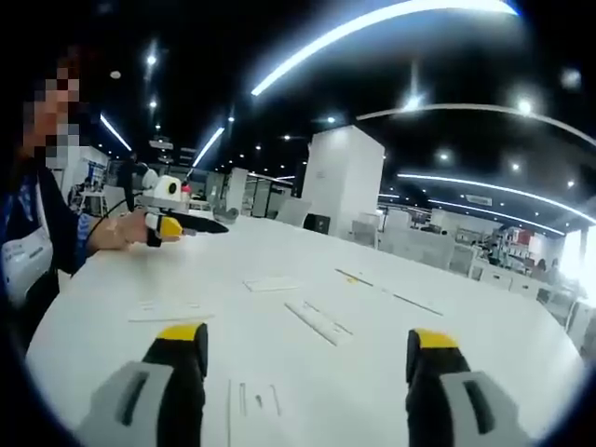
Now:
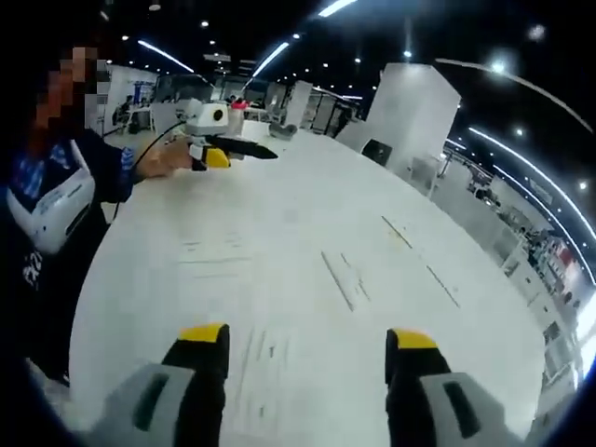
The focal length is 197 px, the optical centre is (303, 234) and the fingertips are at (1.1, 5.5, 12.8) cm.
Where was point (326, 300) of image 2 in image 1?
[304, 342]
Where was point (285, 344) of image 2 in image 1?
[271, 391]
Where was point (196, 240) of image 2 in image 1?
[154, 302]
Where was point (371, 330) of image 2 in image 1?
[363, 357]
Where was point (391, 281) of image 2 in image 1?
[365, 314]
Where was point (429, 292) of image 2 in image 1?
[406, 313]
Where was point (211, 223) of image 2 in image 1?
[168, 290]
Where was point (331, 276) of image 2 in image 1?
[302, 322]
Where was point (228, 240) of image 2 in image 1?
[187, 302]
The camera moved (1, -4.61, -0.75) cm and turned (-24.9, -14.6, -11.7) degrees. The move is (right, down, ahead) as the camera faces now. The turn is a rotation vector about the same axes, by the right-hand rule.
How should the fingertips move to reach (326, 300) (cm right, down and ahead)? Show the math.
Match in image 1: (304, 342)
Lens distortion: too large to triangulate
Estimated depth ≈ 21.4 cm
Right of the camera ≈ 2.6 cm
Down from the camera ≈ 7.5 cm
From the fingertips = (right, down, depth) - fingertips = (2.6, 7.5, 21.4) - (1.1, 5.5, 12.8) = (1.5, 2.0, 8.6) cm
If I closed now, would that point be between the fingertips? no
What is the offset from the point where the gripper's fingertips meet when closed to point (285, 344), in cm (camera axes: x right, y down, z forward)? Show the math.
Match in image 1: (271, 391)
Lens distortion: too large to triangulate
Estimated depth ≈ 16.0 cm
Right of the camera ≈ -1.7 cm
Down from the camera ≈ 10.0 cm
From the fingertips = (right, down, depth) - fingertips = (-1.7, 10.0, 16.0) - (1.1, 5.5, 12.8) = (-2.8, 4.5, 3.2) cm
If I closed now, would that point be between the fingertips? no
